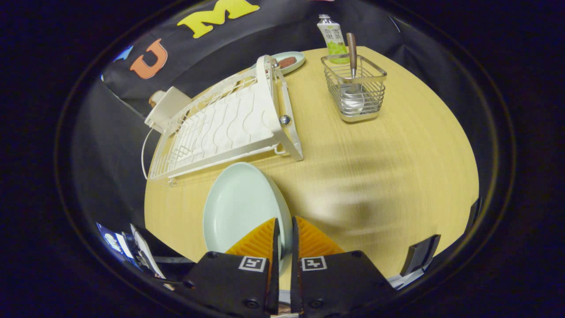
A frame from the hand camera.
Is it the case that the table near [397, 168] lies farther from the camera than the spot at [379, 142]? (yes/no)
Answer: no
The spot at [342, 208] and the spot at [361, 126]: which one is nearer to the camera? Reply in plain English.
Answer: Between the spot at [342, 208] and the spot at [361, 126], the one that comes first in depth is the spot at [342, 208].
